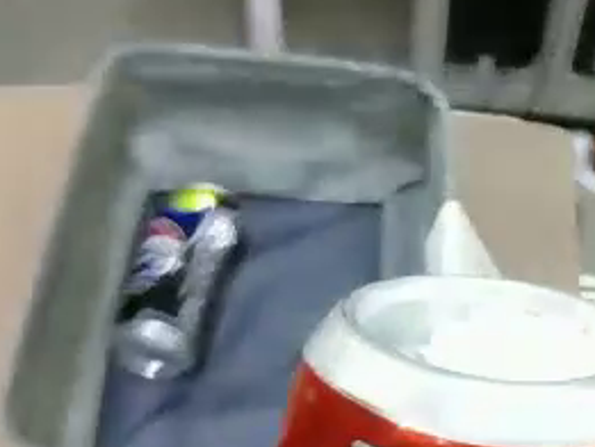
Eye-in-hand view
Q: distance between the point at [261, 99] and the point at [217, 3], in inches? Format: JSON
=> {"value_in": 71.8}
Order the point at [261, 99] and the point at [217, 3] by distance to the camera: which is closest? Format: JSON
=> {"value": "point at [261, 99]"}
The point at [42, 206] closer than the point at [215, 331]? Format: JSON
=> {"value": false}
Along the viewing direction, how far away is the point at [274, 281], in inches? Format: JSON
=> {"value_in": 20.9}
